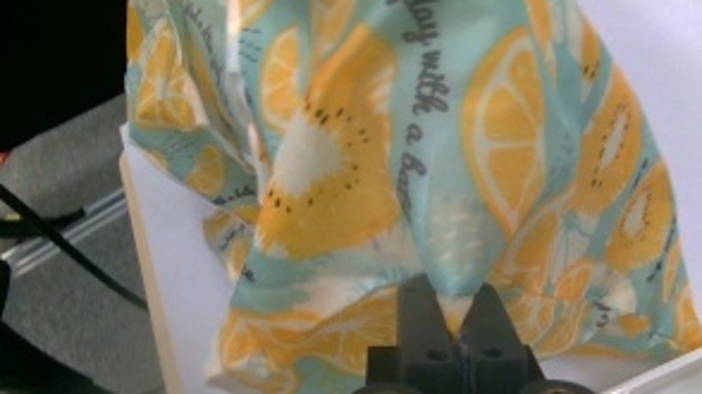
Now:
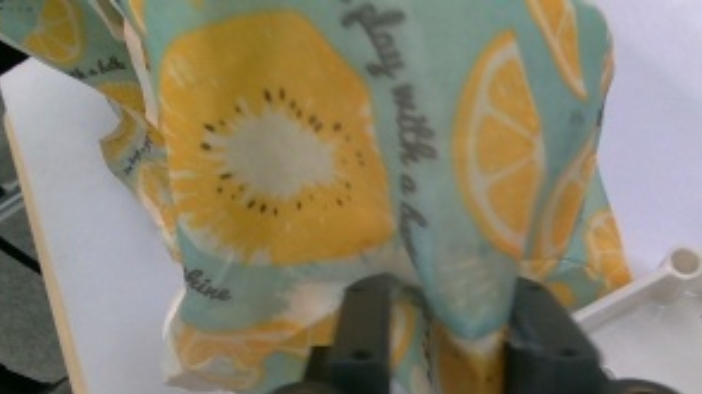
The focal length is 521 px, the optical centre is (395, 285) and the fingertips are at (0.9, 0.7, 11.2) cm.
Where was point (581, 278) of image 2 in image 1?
[663, 347]
